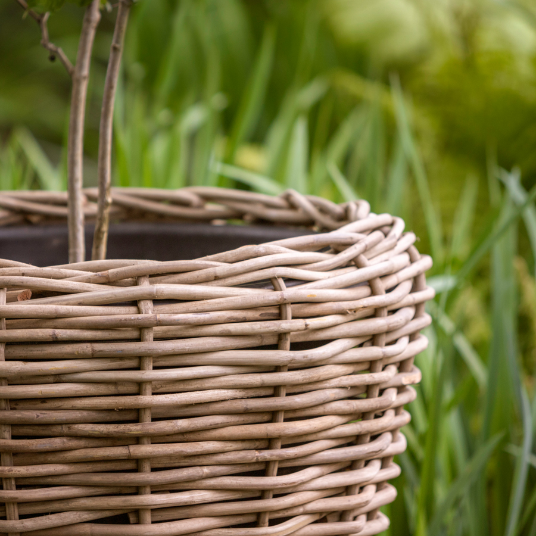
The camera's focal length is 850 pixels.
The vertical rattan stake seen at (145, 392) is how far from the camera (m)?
Roughly 0.563 meters
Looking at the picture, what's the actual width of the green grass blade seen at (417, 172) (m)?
Roughly 0.013 meters
